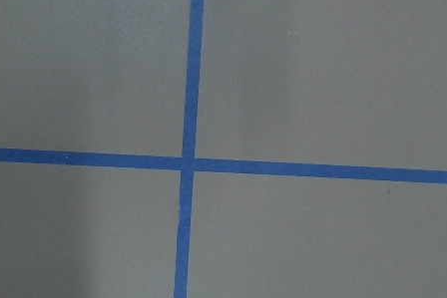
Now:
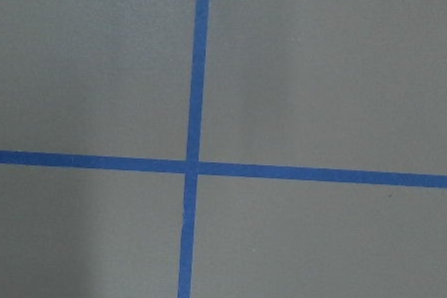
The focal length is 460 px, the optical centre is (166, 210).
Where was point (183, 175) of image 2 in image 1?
[178, 172]
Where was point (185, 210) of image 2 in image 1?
[181, 208]
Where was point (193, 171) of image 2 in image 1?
[189, 168]
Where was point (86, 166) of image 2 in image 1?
[80, 164]
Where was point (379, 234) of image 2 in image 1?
[378, 231]
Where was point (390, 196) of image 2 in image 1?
[389, 192]
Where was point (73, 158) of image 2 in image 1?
[67, 156]
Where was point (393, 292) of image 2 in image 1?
[393, 289]
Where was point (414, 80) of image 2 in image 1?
[414, 73]
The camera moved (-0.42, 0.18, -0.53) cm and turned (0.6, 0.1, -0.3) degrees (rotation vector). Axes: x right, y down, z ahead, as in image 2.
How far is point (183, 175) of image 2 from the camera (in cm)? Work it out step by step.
Same point in image 1: (178, 172)
Lens distortion: small
With the camera's turn undone = (178, 172) rotated by (-0.6, -0.1, 0.3) degrees = (177, 177)
Disparity in x = 177 - 183 = -6 px, too small to triangulate
Estimated depth: about 36.5 cm
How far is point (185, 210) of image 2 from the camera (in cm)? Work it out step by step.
Same point in image 1: (181, 208)
Lens distortion: small
With the camera's turn undone = (181, 208) rotated by (-0.6, -0.1, 0.3) degrees = (180, 213)
Disparity in x = 180 - 185 = -5 px, too small to triangulate
Estimated depth: about 36.7 cm
